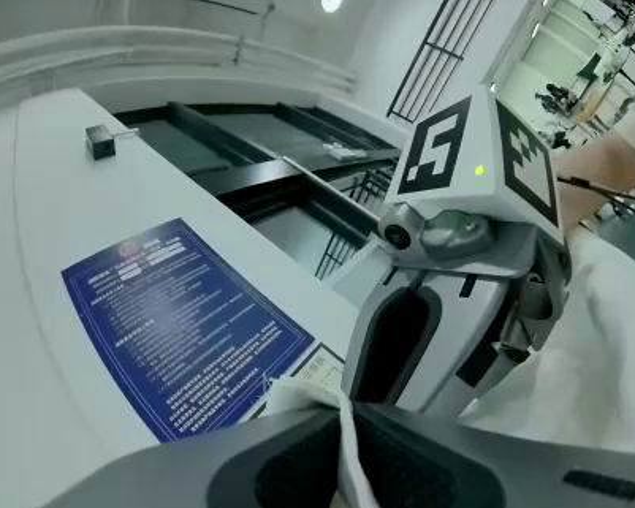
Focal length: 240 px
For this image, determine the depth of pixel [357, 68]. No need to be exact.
The camera is 4.8 m from pixel [357, 68].
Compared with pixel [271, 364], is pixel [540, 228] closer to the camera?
Yes
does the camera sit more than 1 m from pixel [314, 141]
Yes
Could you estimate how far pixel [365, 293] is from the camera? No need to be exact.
It's roughly 1.1 m from the lens.
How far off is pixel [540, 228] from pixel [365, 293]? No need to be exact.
They're about 1.1 m apart.
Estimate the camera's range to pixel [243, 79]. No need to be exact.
I'd say 3.0 m.
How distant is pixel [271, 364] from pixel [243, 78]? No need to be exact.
Best guess: 3.9 m.
